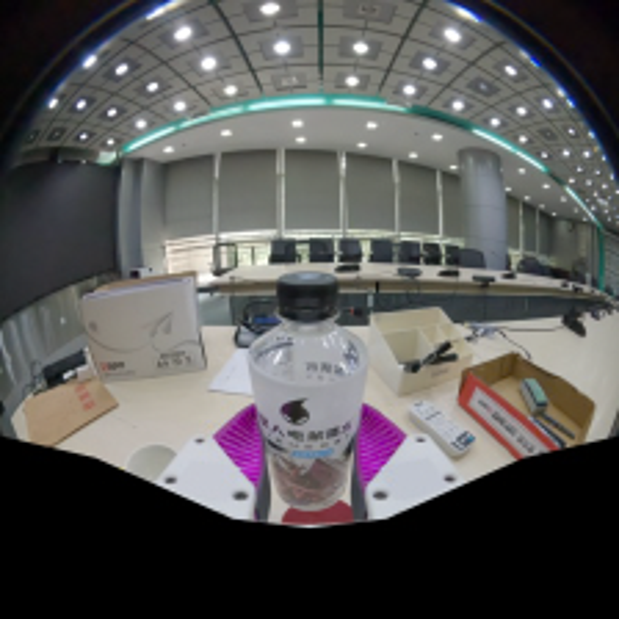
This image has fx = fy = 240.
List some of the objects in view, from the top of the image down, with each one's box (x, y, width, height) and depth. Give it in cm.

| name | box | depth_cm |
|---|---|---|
| black office chair | [310, 238, 24, 25] | 473.7 |
| black office chair | [340, 238, 22, 25] | 506.9 |
| black office chair | [370, 240, 22, 23] | 503.8 |
| black office chair | [398, 240, 22, 25] | 530.1 |
| black office chair | [268, 240, 30, 25] | 448.6 |
| black office chair | [423, 243, 19, 22] | 545.9 |
| black office chair | [445, 246, 16, 19] | 546.1 |
| black office chair | [459, 249, 27, 19] | 296.5 |
| white cardboard box | [83, 276, 124, 105] | 44.8 |
| white storage box | [368, 307, 105, 88] | 53.7 |
| white paper sheet | [210, 351, 41, 44] | 51.4 |
| white remote control | [409, 401, 66, 58] | 28.1 |
| white cup | [124, 445, 53, 36] | 19.3 |

